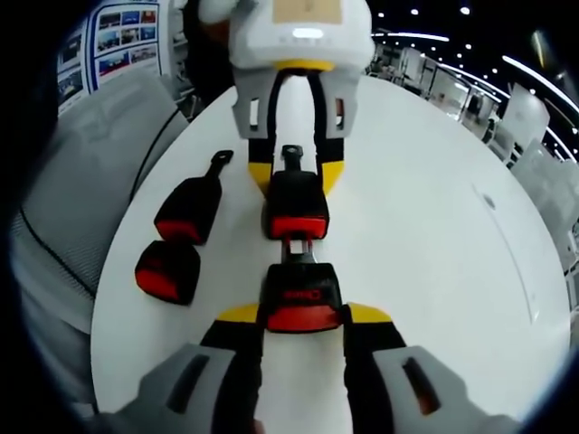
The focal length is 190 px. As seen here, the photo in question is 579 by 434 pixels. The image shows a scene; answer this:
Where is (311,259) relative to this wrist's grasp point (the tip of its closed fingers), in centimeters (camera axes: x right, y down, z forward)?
(0.8, -3.2, 1.9)

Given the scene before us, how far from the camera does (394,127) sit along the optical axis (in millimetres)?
366

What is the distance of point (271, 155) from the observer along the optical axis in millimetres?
157

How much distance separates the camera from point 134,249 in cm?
15.0

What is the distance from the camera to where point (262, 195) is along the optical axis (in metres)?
0.20

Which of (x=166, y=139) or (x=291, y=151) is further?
(x=166, y=139)

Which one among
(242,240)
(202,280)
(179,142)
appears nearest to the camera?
(202,280)

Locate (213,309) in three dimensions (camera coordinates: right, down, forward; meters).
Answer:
(-0.063, 0.068, 0.126)

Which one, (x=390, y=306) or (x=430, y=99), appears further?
(x=430, y=99)

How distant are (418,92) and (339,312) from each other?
5833 mm

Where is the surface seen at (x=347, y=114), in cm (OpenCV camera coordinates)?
(4.2, -8.5, 13.3)

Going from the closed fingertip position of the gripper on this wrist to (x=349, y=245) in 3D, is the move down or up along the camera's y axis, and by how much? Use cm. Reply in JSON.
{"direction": "up", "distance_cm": 3.9}

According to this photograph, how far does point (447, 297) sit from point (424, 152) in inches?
11.71

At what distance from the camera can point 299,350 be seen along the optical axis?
0.11m

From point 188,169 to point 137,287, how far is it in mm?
172

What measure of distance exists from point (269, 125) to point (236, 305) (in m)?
0.14

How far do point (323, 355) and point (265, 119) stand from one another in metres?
0.18

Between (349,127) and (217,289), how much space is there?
0.17 m

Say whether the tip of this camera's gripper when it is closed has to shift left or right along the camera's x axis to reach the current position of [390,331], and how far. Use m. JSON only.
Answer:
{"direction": "right", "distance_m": 0.039}

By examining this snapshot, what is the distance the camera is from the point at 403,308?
0.424 feet

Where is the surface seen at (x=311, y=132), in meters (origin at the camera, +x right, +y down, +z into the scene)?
(0.028, -0.152, 0.304)

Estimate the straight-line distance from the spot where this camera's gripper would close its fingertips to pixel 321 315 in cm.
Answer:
2.3

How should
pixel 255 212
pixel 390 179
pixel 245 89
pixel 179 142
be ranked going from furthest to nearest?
pixel 179 142, pixel 390 179, pixel 255 212, pixel 245 89

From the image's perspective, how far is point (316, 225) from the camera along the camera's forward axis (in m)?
0.15

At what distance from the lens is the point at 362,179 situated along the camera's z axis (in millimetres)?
228

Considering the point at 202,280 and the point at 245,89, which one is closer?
the point at 245,89

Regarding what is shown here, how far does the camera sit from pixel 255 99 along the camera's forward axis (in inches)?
4.73
